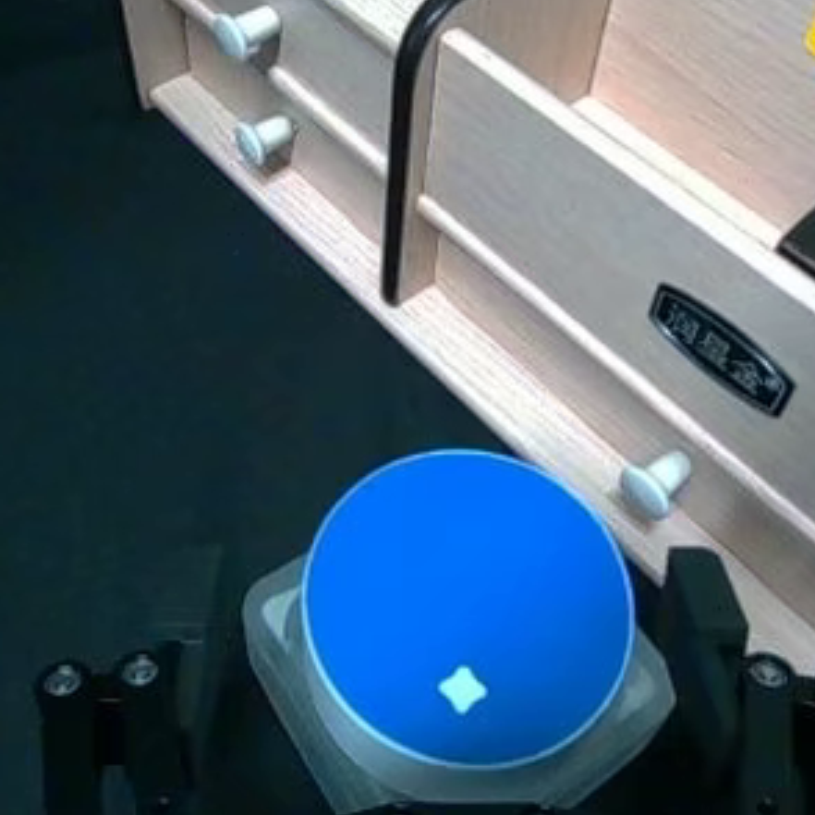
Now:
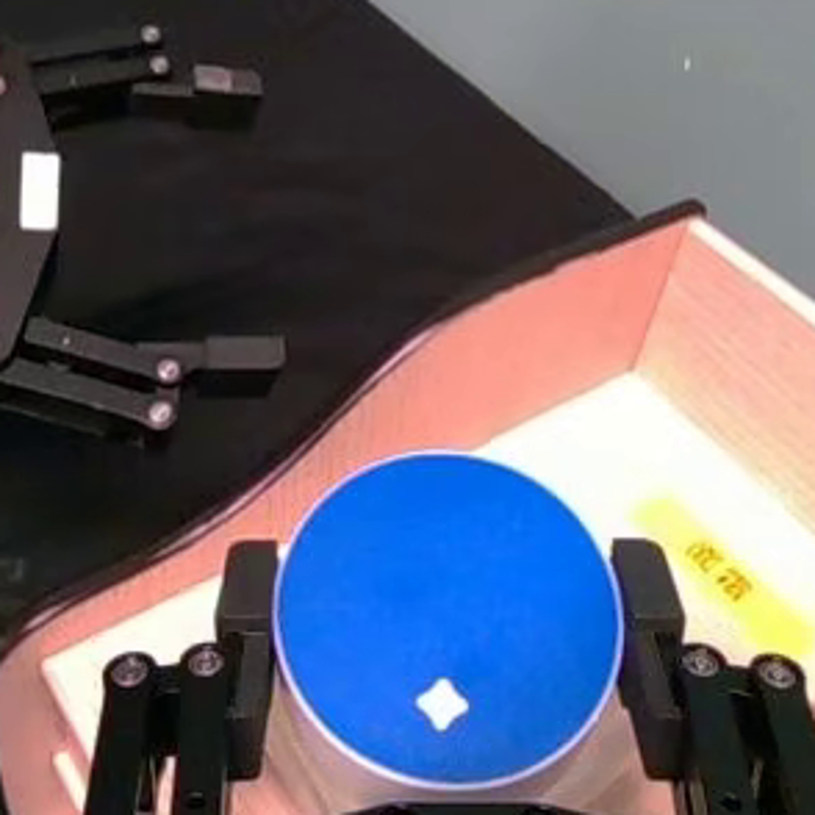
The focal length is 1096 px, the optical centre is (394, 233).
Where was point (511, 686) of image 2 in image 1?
moved
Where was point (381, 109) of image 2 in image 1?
out of view
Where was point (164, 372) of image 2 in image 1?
out of view
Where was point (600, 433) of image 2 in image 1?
out of view
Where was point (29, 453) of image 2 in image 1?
out of view
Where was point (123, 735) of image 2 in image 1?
on the gripper
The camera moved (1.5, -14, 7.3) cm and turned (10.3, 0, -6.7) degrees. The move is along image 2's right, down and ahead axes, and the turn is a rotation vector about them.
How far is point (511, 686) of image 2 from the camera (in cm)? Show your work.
Match in image 1: it moved, so can't triangulate
Depth by eye ≈ 13.9 cm
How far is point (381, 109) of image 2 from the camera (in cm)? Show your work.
Match in image 1: out of view, so can't triangulate
Depth by eye ≈ 56.8 cm
